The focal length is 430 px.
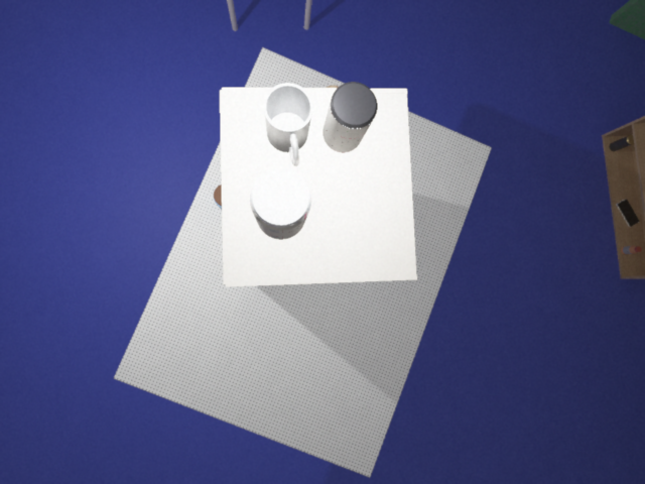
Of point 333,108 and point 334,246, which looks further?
point 334,246

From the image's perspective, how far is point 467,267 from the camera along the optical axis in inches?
90.11

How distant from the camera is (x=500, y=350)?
7.437 ft

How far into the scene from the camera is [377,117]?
28.04 inches

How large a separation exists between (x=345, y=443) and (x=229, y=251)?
0.84m

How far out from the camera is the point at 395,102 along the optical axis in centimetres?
71.7

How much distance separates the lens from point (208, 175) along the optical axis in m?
1.28

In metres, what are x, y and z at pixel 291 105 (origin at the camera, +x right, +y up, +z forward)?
(-0.047, 0.210, 0.663)

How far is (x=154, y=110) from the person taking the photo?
2.21 meters

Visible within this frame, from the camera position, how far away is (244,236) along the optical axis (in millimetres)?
675

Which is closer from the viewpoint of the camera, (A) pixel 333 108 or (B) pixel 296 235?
(A) pixel 333 108

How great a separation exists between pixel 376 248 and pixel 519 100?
213.9 cm

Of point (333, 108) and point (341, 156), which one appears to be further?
point (341, 156)

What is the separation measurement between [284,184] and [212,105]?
1.89 m

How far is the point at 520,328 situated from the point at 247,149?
6.801ft

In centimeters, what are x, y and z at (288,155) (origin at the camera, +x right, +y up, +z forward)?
(-5.4, 13.8, 69.3)

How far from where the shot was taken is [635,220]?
2.38 metres

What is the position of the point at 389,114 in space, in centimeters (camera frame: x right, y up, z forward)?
(11.1, 21.1, 71.4)

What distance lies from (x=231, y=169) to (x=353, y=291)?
70.9cm

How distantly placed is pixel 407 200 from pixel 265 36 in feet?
6.37

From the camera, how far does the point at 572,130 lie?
241.4cm
